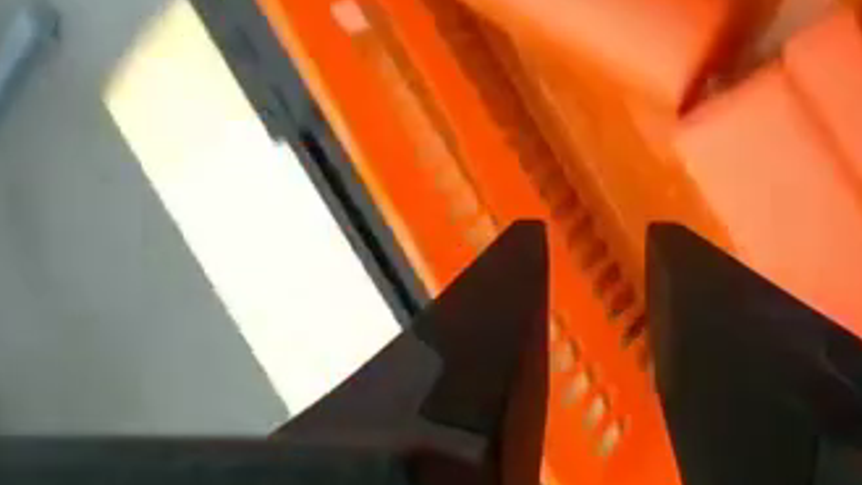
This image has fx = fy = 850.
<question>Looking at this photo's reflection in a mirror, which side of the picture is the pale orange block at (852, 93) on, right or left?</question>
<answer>Left</answer>
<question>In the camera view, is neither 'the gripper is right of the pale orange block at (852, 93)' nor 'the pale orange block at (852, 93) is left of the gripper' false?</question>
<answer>No</answer>
